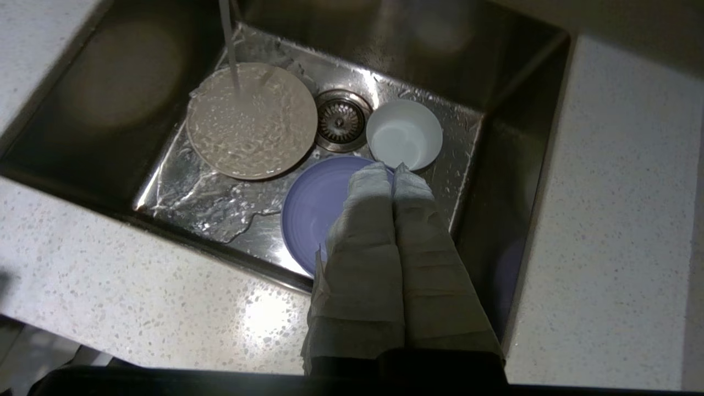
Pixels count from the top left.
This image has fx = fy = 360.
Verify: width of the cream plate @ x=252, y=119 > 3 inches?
Yes.

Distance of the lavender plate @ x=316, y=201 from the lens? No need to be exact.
21 inches.

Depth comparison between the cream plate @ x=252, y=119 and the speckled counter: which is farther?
The cream plate.

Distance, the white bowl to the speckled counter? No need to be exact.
18 inches.

